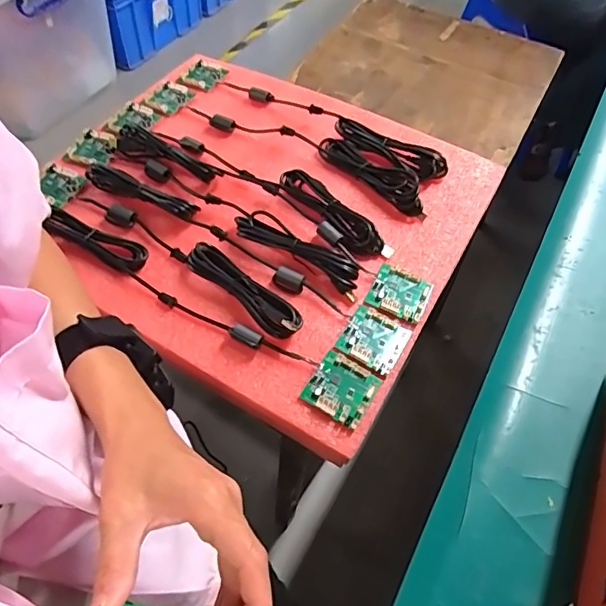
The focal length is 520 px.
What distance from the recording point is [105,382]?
0.299 m

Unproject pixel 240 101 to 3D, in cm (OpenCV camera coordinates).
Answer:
(-8.9, -28.6, 73.9)

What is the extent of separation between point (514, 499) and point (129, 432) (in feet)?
0.640

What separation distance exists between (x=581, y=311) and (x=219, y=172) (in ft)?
1.443

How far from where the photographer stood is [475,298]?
1.240 m

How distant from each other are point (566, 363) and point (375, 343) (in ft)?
0.819

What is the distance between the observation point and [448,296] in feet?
4.181

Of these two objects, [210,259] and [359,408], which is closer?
[359,408]

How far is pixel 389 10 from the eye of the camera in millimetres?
1064

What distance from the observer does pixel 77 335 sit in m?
0.315

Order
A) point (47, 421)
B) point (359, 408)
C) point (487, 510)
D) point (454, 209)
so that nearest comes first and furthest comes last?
point (487, 510)
point (47, 421)
point (359, 408)
point (454, 209)

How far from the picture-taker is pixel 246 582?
0.238m

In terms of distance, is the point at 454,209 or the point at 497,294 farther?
the point at 497,294

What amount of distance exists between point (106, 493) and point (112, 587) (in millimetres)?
45

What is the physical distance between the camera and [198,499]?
0.803ft

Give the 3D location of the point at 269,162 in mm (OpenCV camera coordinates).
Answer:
(-44, -182, 675)

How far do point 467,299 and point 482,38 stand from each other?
562mm

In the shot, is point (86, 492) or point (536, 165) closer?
point (86, 492)

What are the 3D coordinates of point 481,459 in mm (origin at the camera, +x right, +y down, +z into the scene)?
(85, 75, 248)

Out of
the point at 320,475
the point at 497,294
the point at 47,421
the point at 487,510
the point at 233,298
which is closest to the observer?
the point at 487,510

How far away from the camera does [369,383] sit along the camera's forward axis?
1.624 feet

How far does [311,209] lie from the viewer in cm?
60.0

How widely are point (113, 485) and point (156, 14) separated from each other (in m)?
1.827
